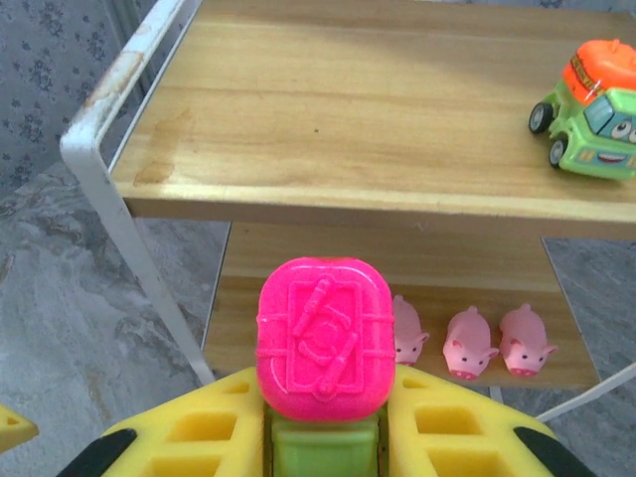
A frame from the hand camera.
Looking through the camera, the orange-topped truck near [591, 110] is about 14 cm away.
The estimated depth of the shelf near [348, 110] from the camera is 18 cm.
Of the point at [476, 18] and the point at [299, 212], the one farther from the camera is the point at [476, 18].
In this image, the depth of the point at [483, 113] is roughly 18 cm.
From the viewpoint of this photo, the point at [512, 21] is 25 cm away.
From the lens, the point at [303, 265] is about 7 cm away.
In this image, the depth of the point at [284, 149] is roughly 16 cm.
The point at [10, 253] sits 51 cm from the camera.
